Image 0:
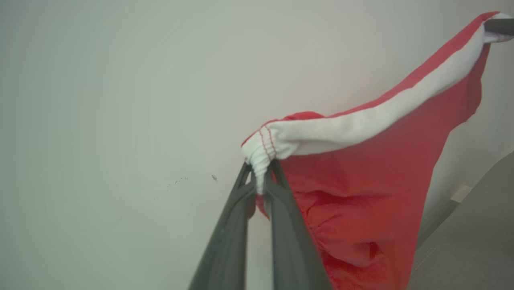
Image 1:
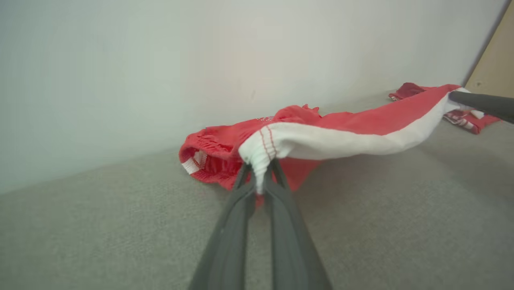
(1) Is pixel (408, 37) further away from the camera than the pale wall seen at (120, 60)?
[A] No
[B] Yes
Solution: B
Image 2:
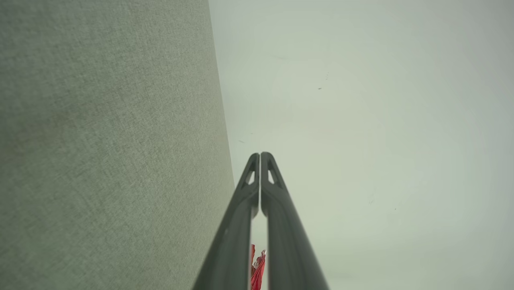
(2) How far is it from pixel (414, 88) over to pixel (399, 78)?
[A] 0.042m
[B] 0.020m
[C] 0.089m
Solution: A
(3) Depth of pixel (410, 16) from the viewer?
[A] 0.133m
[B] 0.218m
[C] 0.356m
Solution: C
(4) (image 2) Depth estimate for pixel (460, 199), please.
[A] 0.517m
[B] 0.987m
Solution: A
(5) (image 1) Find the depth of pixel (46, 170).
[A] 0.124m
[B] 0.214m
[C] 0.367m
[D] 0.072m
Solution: C
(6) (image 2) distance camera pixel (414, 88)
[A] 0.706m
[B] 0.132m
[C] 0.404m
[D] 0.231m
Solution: C
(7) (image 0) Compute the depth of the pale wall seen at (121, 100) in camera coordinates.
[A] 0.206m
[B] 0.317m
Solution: A
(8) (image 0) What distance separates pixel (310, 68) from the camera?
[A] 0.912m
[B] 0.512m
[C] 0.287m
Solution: C
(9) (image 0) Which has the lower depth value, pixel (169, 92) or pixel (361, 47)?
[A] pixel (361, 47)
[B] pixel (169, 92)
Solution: B
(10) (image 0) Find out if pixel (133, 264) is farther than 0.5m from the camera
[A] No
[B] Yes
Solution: A
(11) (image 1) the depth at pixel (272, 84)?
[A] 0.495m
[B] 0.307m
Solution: A
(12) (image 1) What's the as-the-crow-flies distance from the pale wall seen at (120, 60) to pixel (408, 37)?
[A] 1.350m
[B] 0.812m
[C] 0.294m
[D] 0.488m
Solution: B
